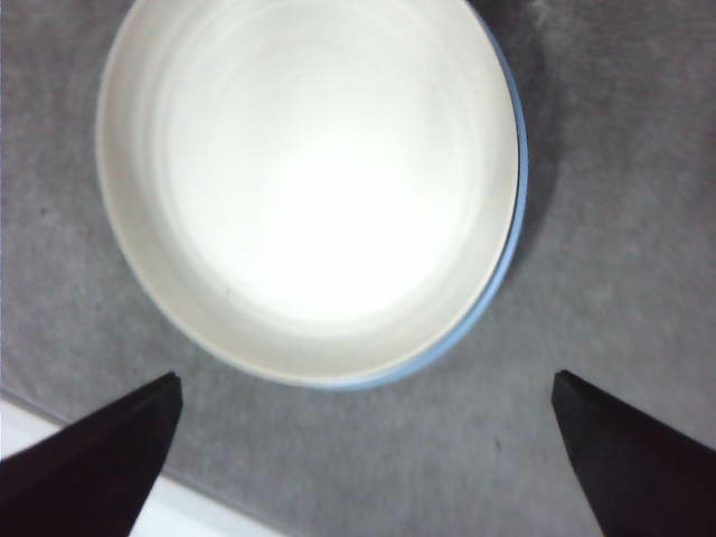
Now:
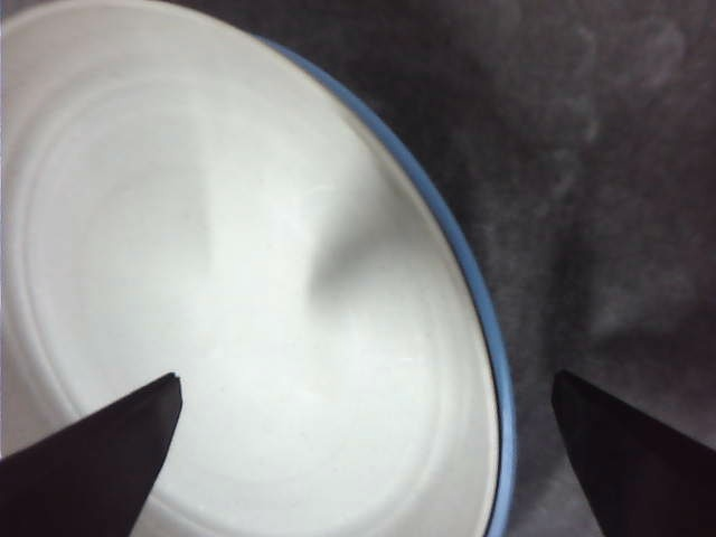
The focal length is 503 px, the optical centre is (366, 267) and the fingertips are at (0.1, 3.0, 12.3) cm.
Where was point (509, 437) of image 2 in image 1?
[525, 167]
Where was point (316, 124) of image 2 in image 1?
out of view
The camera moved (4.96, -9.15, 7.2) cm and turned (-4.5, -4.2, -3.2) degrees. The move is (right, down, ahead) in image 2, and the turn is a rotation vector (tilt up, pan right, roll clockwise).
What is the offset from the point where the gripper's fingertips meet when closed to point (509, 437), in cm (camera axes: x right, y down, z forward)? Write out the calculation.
In image 1: (525, 167)
Lens distortion: small
With the camera's turn undone = (525, 167) rotated by (4.5, 4.2, 3.2) degrees = (577, 132)
Shift in y = 132 - 437 = -305 px
Pixels from centre = 132 - 267 = -135 px
Depth = (focal length × move down - pixels from centre × move ahead) / shift = (503 × (-9.15) - (-135) × 7.2) / (-305) = (-4602.45 - (-972)) / (-305) = -3630.45 / (-305) = 11.9 cm
Right of the camera = (x - centre x) × depth / focal length = (509 - 366) × 11.9 / 503 = 3.4 cm
Down from the camera = (y - centre y) × depth / focal length = (437 - 267) × 11.9 / 503 = 4.0 cm
From the fingertips = (right, down, depth) - fingertips = (3.4, 4.0, 11.9) - (0.1, 3.0, 12.3) = (3.3, 1.0, -0.4) cm
Between the fingers? maybe
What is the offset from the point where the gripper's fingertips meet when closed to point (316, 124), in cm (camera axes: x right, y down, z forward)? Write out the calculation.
In image 1: out of view, so can't triangulate
Depth ≈ 12.9 cm
Right of the camera = (x - centre x) × depth / focal length = (316 - 366) × 12.9 / 503 = -1.3 cm
Down from the camera = (y - centre y) × depth / focal length = (124 - 267) × 12.9 / 503 = -3.7 cm
From the fingertips = (right, down, depth) - fingertips = (-1.3, -3.7, 12.9) - (0.1, 3.0, 12.3) = (-1.4, -6.7, 0.6) cm
Between the fingers? no
